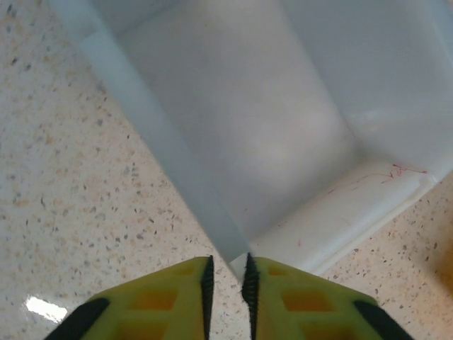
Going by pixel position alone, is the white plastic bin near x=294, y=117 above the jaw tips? Yes.
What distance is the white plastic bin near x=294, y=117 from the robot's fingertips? Around 11.6 cm, I'd say.
